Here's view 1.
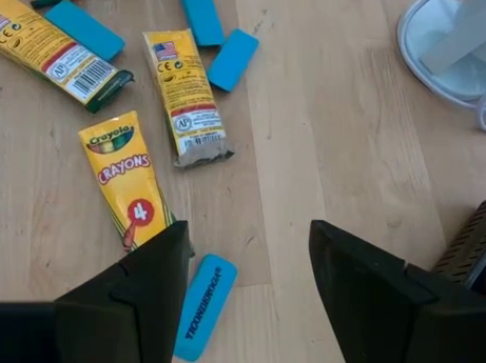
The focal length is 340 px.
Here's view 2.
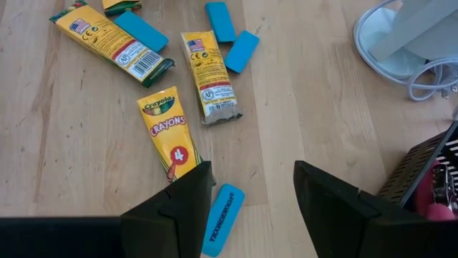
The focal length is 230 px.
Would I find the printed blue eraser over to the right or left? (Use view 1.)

left

